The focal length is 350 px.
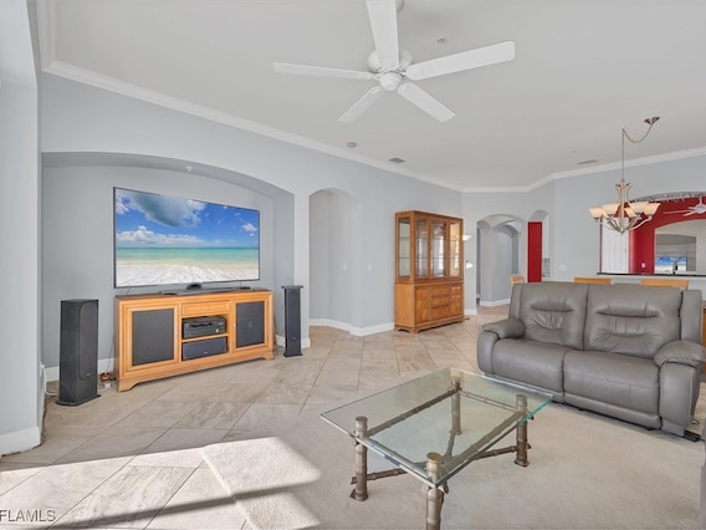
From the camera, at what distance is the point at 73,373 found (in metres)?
2.96

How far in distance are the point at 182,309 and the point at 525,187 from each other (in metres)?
6.84

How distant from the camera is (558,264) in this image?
21.2ft

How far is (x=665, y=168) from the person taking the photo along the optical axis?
5.27 m

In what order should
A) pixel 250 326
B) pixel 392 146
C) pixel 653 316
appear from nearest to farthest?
pixel 653 316 < pixel 250 326 < pixel 392 146

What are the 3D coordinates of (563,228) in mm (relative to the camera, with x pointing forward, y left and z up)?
(6333, -3892, 674)

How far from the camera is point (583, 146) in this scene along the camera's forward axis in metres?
4.85

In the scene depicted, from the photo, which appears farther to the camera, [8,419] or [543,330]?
[543,330]

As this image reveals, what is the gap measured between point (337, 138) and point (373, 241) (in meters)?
1.79

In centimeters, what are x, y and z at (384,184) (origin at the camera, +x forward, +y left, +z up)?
(592, -54, 135)

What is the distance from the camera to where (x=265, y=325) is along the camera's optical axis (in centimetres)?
428

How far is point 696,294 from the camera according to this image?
266 centimetres

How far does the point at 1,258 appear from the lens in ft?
7.34

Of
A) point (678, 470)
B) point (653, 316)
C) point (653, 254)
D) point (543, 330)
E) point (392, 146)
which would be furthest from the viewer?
point (653, 254)

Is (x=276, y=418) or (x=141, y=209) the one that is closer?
(x=276, y=418)

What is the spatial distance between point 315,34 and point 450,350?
389cm

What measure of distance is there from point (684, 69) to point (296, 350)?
186 inches

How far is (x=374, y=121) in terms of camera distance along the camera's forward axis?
13.4ft

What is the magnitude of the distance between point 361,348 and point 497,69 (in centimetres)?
356

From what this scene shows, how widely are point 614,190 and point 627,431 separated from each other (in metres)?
4.85

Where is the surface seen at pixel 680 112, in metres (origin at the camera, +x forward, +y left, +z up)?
(3.74, -3.62, 1.68)

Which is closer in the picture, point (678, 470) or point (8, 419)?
point (678, 470)

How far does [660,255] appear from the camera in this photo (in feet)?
23.9
